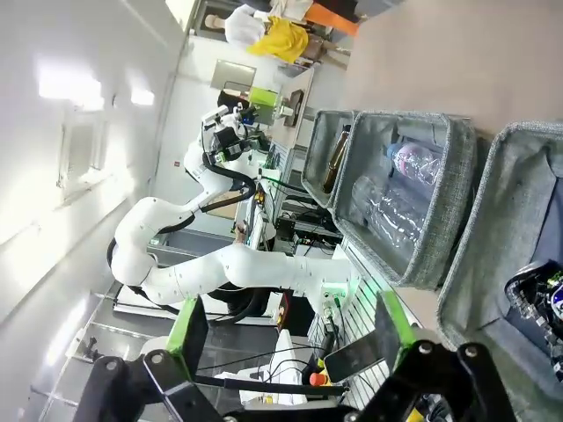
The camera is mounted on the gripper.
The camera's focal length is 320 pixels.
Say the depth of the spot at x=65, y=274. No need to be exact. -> ~2.6 m.
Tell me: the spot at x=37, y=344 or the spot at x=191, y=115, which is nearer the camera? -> The spot at x=37, y=344.
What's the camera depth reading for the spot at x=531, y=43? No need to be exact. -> ~0.3 m.
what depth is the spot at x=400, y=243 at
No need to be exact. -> ~0.5 m.
